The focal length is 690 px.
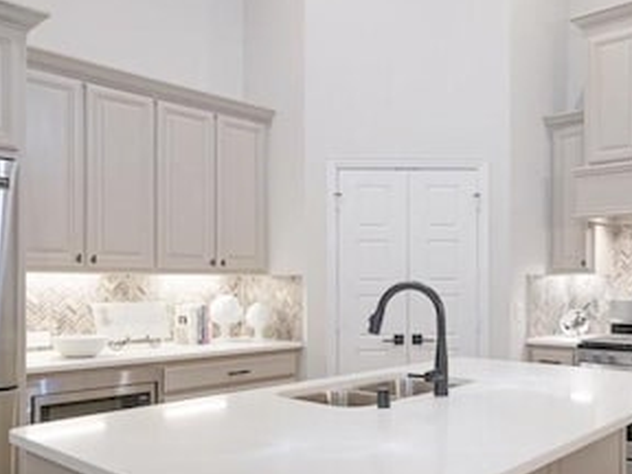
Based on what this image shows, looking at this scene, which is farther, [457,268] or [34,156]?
[457,268]

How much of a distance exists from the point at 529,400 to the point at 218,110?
10.2 feet

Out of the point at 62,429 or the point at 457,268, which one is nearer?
the point at 62,429

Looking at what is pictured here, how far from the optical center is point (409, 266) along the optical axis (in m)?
4.49

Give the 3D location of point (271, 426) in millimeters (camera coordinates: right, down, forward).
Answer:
(-112, 494, 1781)

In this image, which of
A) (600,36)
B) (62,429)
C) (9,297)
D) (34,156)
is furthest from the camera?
(600,36)

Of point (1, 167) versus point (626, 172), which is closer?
point (1, 167)

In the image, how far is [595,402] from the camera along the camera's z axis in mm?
2040

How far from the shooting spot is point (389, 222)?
454cm

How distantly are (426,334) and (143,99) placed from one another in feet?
7.42

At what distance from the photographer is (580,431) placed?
5.46 feet

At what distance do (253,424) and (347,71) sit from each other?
329 centimetres

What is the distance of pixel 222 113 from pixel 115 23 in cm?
83

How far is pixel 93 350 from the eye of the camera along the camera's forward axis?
3626 mm

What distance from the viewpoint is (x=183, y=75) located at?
485cm

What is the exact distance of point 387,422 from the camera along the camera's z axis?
5.95ft

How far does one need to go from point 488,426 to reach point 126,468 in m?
0.89

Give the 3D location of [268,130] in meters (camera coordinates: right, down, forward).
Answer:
(-0.31, -0.73, 4.89)

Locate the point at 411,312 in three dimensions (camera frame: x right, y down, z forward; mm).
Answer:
(630, 496, 4427)

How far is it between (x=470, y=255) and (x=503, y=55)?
52.5 inches

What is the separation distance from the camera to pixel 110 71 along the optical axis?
4.04 metres

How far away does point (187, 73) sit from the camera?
487 cm

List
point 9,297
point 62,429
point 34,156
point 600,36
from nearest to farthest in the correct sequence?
point 62,429 → point 9,297 → point 34,156 → point 600,36
